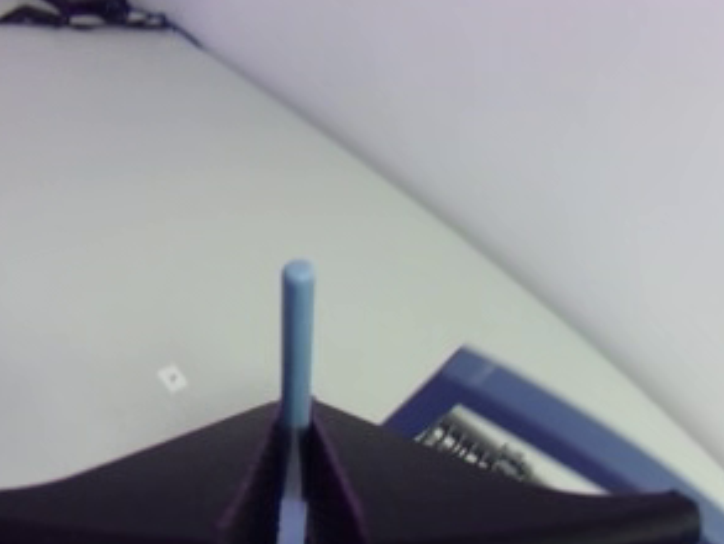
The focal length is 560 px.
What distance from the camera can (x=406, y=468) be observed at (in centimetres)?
6.5

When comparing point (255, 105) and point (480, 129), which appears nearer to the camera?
point (480, 129)

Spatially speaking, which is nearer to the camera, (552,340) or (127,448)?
(127,448)

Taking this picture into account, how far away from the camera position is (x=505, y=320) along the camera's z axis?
540mm

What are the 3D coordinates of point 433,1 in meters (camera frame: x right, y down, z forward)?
(0.084, -0.294, 0.562)

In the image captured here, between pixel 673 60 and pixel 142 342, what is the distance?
0.51 m

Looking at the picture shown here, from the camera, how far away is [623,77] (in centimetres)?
47.3

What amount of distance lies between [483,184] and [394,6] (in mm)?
227

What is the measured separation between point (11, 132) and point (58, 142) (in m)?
0.06

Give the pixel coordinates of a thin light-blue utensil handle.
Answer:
(295,332)

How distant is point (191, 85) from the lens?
68.6 centimetres

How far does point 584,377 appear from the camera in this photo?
0.52m

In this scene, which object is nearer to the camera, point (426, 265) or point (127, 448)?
point (127, 448)

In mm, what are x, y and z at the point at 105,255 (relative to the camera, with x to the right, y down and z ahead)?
(-203, -13, 414)

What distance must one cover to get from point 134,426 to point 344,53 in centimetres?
51.1

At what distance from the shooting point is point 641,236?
0.51 meters

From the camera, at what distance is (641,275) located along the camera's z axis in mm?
524

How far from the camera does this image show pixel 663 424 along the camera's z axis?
20.03 inches
